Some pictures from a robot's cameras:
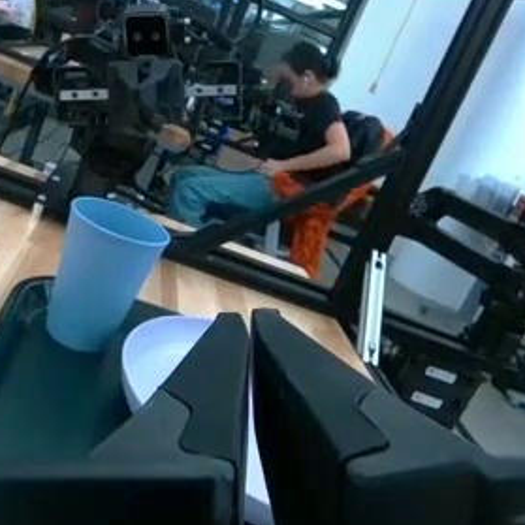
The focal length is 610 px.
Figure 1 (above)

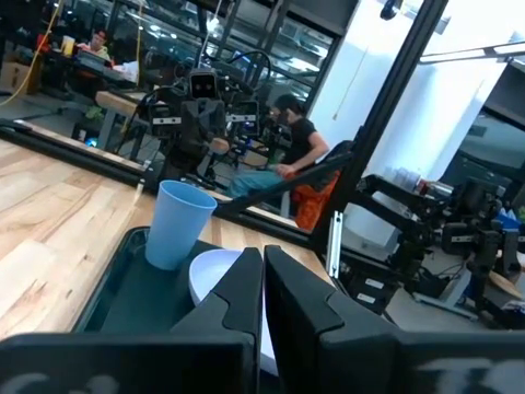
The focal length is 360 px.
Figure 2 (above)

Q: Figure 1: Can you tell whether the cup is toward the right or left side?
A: left
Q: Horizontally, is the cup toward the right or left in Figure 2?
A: left
